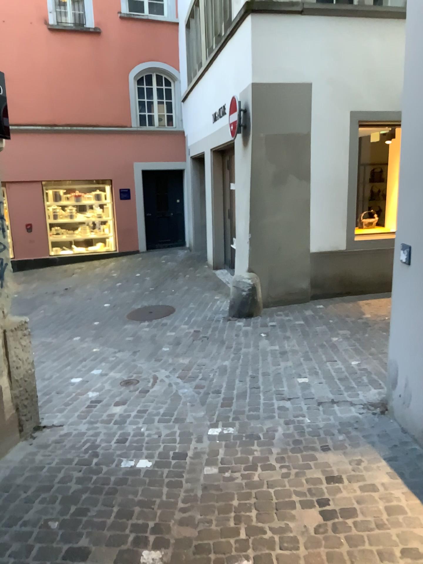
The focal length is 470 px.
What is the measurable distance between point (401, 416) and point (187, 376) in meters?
1.93

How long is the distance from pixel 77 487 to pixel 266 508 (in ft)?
3.28

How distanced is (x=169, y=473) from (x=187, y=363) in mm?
2005

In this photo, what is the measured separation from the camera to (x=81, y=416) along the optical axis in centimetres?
348

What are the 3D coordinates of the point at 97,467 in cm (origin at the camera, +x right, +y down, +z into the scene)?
(-66, 110, 271)

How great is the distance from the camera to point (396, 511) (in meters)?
2.17

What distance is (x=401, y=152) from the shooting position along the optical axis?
2.84m

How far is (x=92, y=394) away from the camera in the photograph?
12.9 ft

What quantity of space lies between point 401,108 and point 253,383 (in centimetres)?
242

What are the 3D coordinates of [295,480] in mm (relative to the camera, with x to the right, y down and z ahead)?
(454, 1096, 2514)

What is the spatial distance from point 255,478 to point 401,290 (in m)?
1.47

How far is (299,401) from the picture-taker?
143 inches

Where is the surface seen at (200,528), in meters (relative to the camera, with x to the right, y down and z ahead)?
(-0.05, 1.15, 2.12)

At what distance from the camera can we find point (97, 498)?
2.38 meters

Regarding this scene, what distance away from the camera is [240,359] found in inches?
184

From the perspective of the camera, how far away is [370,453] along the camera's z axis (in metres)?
2.74

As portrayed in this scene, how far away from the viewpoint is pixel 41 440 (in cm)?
307

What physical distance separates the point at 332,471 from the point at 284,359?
6.64 feet
